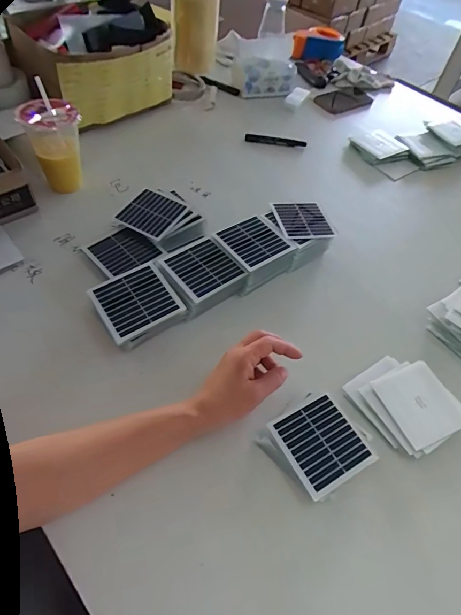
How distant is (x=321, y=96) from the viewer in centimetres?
94.8

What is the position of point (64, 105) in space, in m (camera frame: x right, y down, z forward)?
(-0.257, -0.313, 0.592)

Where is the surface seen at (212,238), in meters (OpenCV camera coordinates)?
(-0.027, -0.100, 0.551)

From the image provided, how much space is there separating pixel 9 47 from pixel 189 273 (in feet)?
2.034

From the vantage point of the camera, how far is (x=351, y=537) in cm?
42.5

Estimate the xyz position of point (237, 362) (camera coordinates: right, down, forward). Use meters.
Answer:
(0.007, 0.059, 0.414)

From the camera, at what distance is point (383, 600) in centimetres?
39.6

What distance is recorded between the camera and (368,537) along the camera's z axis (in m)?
0.417

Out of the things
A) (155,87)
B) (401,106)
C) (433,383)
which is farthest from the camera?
(401,106)

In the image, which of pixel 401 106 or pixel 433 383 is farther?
pixel 401 106

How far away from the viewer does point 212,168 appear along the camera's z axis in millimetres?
890

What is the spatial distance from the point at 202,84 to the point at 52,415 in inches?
31.38

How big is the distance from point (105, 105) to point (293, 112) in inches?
16.23

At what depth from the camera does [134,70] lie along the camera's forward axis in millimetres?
760

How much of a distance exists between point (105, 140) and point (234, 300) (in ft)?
1.621

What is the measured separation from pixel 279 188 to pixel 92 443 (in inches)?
25.91

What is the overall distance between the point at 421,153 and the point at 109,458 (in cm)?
83.0

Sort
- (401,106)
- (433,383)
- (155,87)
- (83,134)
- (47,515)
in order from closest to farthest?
(47,515)
(433,383)
(83,134)
(155,87)
(401,106)

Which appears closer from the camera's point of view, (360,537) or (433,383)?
(360,537)

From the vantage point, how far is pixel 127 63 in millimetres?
739

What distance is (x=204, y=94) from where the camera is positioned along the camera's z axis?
2.894 feet

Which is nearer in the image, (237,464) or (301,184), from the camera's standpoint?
(237,464)

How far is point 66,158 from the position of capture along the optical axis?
0.608 meters
